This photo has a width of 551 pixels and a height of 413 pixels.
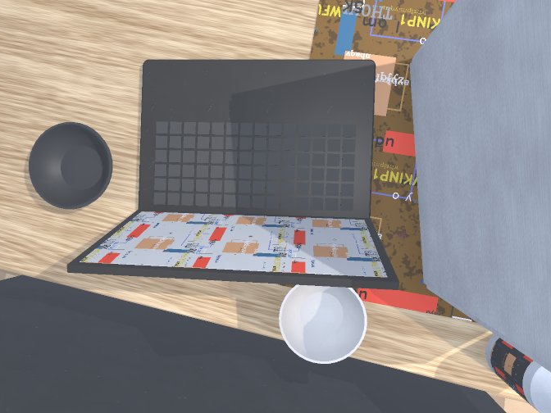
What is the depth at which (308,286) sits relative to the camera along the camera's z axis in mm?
578

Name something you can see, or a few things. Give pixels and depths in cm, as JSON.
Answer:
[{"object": "bowl", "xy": [70, 165], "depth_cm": 61.1}, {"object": "laptop", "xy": [252, 176], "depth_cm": 58.6}]

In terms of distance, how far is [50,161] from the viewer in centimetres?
60.4

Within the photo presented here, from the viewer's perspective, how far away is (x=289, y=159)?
582 millimetres

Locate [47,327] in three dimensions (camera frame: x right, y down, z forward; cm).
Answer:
(-49.8, 26.5, 95.8)

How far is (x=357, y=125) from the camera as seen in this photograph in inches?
22.75

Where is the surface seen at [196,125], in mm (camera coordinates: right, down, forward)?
(-105, -107, 590)

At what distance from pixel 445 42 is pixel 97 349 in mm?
839

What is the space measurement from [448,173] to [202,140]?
30.4cm

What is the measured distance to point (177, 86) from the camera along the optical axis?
0.592 meters

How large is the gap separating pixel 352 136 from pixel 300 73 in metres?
0.107

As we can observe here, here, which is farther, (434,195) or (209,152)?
(209,152)

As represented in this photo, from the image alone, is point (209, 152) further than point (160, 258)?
Yes

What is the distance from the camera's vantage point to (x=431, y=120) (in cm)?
50.6

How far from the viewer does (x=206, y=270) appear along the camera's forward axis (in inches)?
16.25

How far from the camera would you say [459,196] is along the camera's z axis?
0.433 m

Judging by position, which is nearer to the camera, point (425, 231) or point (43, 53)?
point (425, 231)

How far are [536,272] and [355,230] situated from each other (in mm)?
241
